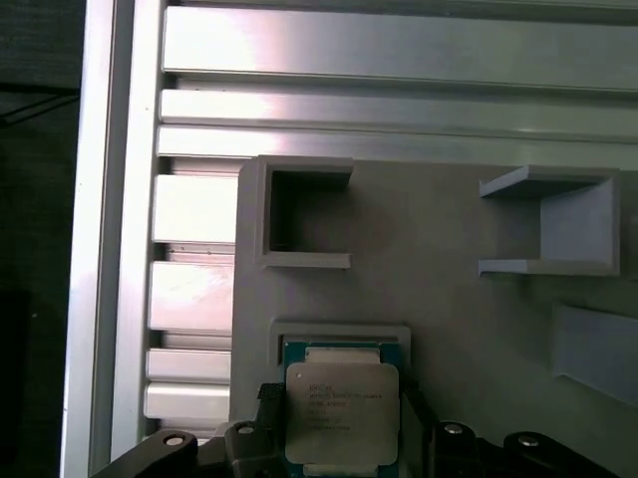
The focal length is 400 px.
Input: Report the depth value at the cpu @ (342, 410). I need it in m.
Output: 0.146 metres
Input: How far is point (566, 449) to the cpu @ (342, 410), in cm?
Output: 7.2 centimetres
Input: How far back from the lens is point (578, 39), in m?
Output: 0.185 metres
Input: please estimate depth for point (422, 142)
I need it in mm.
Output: 183 millimetres
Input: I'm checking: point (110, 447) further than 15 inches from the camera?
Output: nope
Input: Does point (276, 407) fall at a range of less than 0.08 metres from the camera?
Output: nope
